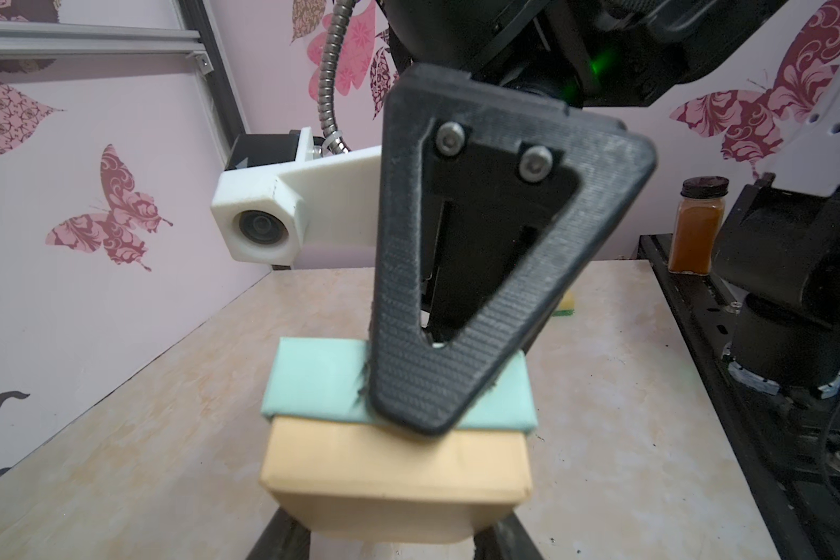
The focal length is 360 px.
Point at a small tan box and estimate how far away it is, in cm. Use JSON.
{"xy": [366, 483], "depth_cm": 6.3}
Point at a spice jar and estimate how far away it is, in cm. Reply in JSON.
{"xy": [701, 208], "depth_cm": 45.5}
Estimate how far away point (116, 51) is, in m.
0.538
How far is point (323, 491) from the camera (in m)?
0.062
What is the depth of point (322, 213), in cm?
15.0
